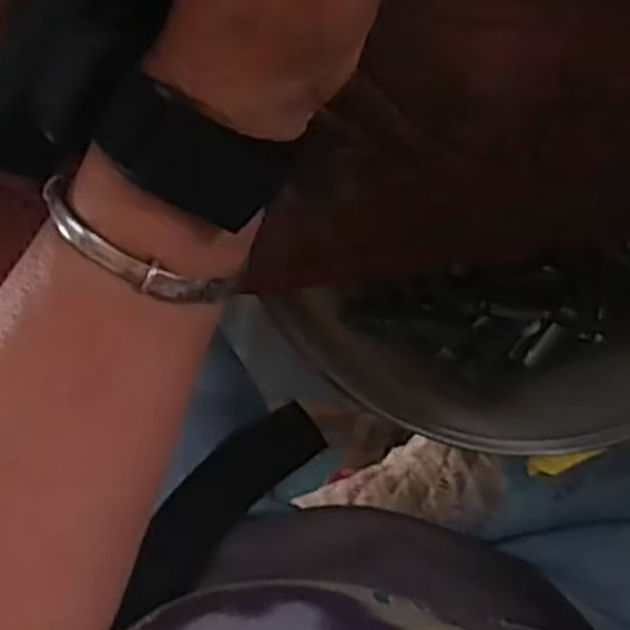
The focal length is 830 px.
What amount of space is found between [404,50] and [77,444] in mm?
149

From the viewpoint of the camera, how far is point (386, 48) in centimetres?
25.1

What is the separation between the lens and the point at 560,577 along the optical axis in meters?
0.396

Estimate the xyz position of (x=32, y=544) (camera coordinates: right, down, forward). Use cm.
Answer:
(-7.6, 6.0, 24.3)

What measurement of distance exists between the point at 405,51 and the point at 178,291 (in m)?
0.101

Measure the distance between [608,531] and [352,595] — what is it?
16.9 cm

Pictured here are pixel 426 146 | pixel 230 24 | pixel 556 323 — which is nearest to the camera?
pixel 230 24

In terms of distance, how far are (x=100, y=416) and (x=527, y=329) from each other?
0.343m

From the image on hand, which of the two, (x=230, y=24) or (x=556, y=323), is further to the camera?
(x=556, y=323)

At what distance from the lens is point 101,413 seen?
238 millimetres

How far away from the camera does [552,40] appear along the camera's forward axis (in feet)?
0.808

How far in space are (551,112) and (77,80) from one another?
0.145 metres

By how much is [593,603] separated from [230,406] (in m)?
0.190

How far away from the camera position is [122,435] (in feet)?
0.800

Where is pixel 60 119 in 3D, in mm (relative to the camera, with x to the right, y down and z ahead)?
(-68, -53, 222)

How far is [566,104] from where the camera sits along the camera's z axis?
256 millimetres

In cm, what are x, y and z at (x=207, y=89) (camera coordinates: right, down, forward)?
(-2.7, -5.8, 20.8)

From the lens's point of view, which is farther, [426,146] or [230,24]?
[426,146]

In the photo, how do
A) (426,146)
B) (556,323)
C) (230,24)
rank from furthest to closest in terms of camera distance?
(556,323) > (426,146) > (230,24)

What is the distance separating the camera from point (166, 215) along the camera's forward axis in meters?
0.223

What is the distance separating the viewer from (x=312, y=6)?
0.195 m

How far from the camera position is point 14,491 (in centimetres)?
23.6
